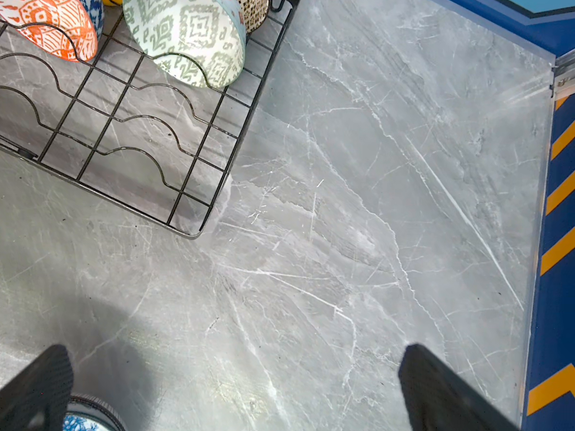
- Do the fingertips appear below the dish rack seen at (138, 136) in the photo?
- Yes
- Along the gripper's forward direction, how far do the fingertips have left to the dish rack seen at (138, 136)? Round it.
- Approx. 10 inches
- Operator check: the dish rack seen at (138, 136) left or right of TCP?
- Left
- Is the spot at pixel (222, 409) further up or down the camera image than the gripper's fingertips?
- Down
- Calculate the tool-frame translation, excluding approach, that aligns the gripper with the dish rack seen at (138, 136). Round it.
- 4 inches to the left / 1 inch down
